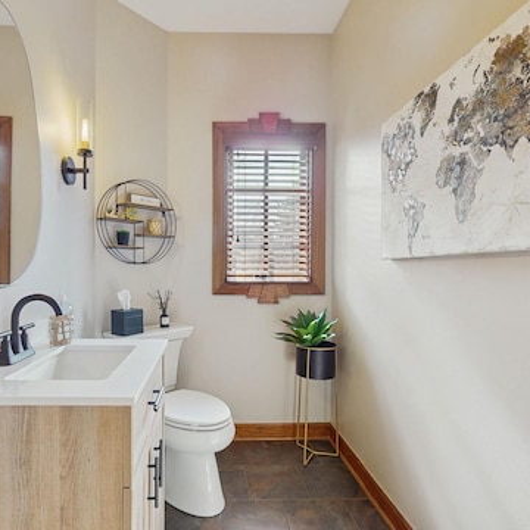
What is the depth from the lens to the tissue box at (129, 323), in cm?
227.5
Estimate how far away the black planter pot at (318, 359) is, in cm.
236.1
